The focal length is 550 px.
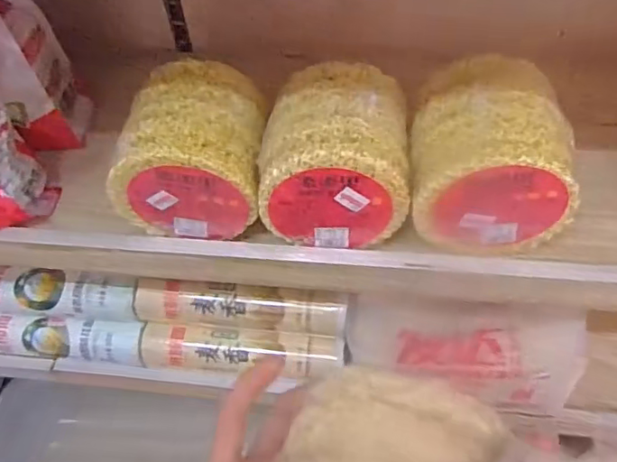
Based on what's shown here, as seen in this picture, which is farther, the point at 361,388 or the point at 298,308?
the point at 298,308

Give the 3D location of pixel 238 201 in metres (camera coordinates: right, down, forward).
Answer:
(-0.054, -0.023, 0.426)

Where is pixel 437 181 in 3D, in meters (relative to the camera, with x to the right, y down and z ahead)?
(0.090, -0.034, 0.386)

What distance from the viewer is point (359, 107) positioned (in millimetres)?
409

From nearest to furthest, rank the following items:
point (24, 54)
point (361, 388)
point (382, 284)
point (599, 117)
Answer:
point (361, 388) → point (24, 54) → point (382, 284) → point (599, 117)

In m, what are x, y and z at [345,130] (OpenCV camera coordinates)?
(0.026, -0.072, 0.395)

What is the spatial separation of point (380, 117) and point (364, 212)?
72mm

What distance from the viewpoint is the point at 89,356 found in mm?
683

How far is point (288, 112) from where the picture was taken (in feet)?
1.395

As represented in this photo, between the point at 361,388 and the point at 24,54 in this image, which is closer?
the point at 361,388

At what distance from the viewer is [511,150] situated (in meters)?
0.368

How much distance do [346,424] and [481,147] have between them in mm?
212

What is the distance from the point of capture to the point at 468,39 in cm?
61.2

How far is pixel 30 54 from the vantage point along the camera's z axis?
502 millimetres

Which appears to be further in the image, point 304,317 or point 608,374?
point 608,374

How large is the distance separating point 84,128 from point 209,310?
0.778 ft

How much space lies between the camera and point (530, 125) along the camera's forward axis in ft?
1.264

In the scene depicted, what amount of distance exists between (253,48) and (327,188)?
1.092 feet

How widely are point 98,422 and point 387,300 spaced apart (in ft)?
1.920

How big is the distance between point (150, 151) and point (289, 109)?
4.31 inches

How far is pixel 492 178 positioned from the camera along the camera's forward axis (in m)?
0.373

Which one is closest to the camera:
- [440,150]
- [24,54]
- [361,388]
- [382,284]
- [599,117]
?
[361,388]

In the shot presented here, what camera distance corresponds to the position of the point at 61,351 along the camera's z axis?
671 mm
